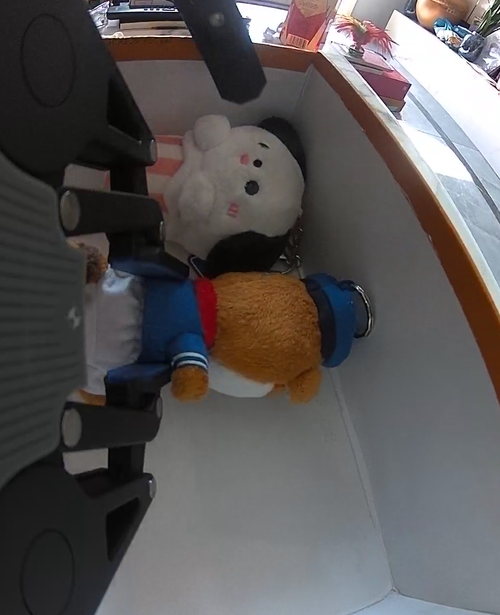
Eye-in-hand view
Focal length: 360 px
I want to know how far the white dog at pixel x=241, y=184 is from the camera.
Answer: Relative to the camera, the white dog at pixel x=241, y=184 sits at a depth of 6.9 in.
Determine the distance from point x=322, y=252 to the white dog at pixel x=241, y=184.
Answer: The Euclidean distance from point x=322, y=252 to the white dog at pixel x=241, y=184 measures 2.2 in.
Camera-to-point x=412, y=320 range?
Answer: The camera depth at point x=412, y=320 is 5.2 in.
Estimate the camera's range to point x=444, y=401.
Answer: The distance from the camera to point x=444, y=401 is 4.6 in.
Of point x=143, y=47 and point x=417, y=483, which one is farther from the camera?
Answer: Of point x=417, y=483 and point x=143, y=47, the more remote from the camera is point x=143, y=47.
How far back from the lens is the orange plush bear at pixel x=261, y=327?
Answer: The orange plush bear at pixel x=261, y=327 is at a depth of 5.7 in.
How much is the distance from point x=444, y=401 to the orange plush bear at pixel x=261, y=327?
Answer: Between point x=444, y=401 and the orange plush bear at pixel x=261, y=327, the distance is 3.0 in.
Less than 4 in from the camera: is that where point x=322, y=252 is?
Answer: No.
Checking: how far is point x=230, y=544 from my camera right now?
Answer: Point x=230, y=544 appears at a camera distance of 5.7 in.
